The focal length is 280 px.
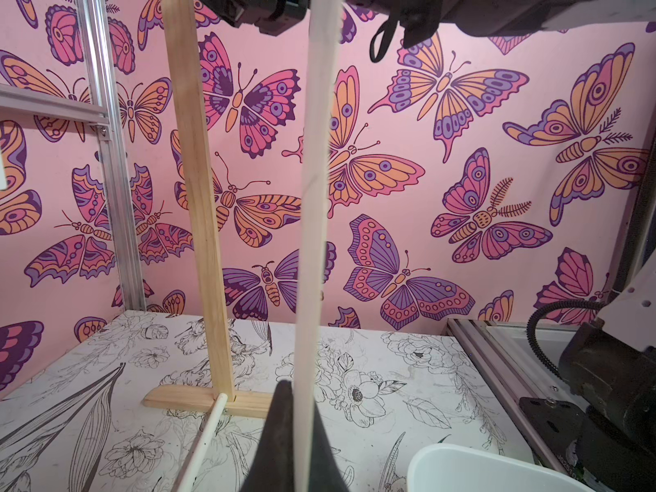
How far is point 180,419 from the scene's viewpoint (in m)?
0.349

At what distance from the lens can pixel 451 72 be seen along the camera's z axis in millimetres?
501

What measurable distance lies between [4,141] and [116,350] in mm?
360

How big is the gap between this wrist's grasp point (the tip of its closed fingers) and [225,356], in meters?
0.294

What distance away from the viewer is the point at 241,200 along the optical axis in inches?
22.47

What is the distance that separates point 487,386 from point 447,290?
0.615 feet

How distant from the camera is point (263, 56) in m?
0.501

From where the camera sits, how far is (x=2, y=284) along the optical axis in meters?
0.367

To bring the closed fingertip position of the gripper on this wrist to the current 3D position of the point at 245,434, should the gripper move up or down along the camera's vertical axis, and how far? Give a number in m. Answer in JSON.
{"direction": "down", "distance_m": 0.173}

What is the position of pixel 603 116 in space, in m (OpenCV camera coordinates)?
(0.449, -0.200, 0.511)

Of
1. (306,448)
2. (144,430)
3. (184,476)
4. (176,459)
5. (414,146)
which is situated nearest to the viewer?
(306,448)

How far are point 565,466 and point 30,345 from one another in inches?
29.86

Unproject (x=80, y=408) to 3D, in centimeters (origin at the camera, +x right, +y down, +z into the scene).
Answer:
(-34.4, 21.2, 34.8)

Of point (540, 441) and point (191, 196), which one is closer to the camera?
point (191, 196)

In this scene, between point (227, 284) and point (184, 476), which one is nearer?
point (184, 476)

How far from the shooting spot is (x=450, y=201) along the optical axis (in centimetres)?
55.4

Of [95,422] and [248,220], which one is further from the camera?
[248,220]

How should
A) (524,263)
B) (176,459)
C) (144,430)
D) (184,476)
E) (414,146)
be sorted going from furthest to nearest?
1. (524,263)
2. (414,146)
3. (144,430)
4. (176,459)
5. (184,476)

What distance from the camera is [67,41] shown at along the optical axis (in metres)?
0.450

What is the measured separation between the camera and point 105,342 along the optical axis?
483mm

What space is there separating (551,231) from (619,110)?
199mm

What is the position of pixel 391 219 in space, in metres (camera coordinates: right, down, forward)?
(0.122, -0.049, 0.568)

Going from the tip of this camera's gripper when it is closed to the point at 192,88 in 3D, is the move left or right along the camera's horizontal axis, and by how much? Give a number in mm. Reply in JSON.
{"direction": "left", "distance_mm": 121}

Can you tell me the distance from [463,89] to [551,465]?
506mm

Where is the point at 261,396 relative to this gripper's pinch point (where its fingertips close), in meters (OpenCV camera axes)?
(-0.084, 0.148, 0.286)

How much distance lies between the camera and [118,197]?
0.553m

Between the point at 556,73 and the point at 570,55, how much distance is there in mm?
27
